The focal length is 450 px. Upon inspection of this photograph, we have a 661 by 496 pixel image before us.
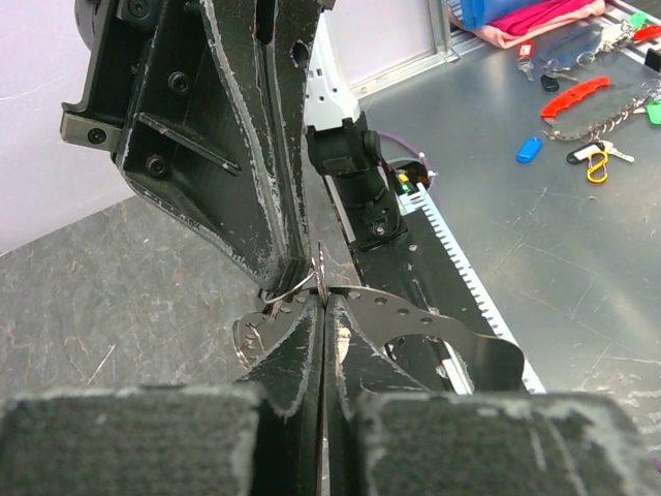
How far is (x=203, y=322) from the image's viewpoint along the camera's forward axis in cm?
62.0

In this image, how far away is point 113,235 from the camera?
820mm

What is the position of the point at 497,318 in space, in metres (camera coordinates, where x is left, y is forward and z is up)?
(-0.183, 0.488, -0.078)

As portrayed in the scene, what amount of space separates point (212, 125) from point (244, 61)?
25 millimetres

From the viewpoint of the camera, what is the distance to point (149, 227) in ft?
2.620

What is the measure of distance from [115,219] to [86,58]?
284 millimetres

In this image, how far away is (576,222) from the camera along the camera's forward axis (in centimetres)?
53.0

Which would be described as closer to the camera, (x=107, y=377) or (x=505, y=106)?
(x=107, y=377)

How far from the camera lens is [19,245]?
928 mm

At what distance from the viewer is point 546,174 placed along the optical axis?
59.0 centimetres

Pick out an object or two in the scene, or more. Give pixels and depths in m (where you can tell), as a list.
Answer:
- keys (529, 150): 0.617 m
- shiny metal sheet (558, 258): 0.510 m
- keyring (297, 286)

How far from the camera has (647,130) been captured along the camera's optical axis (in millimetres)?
581

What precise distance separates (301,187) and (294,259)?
2.3 centimetres

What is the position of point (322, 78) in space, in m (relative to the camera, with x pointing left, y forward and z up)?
(0.009, 0.500, 0.190)

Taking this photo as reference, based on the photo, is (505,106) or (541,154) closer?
(541,154)

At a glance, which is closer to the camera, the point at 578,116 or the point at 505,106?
the point at 578,116

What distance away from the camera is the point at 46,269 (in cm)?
82.0

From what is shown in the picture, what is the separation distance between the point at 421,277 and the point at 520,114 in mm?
322
